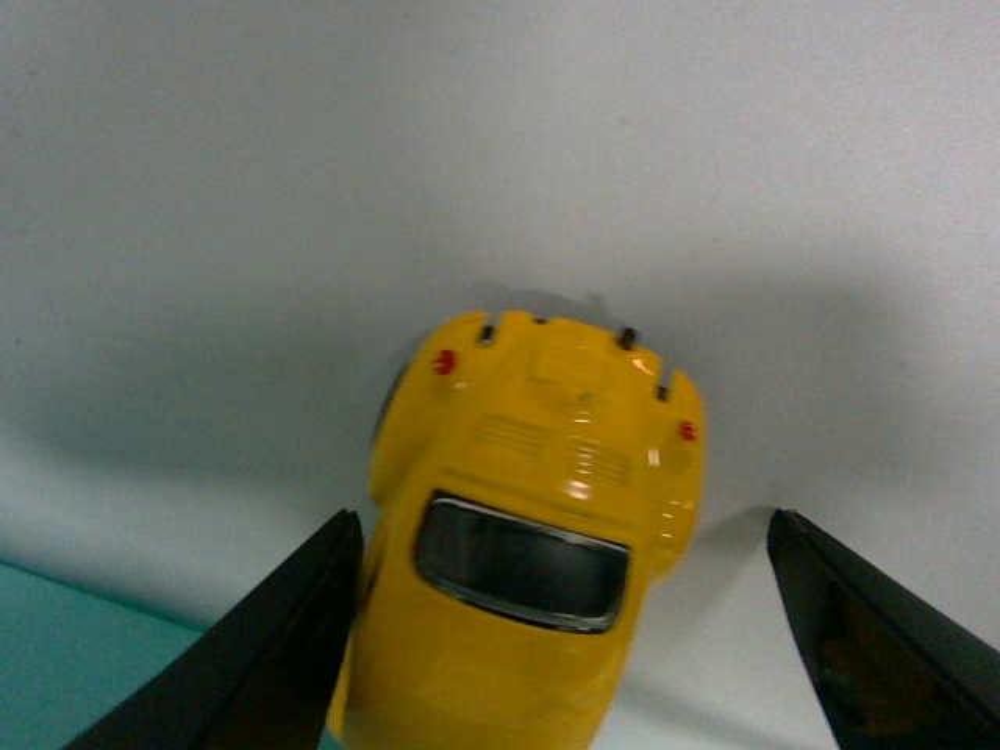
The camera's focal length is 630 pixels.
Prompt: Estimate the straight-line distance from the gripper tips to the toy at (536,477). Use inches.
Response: 1.1 in

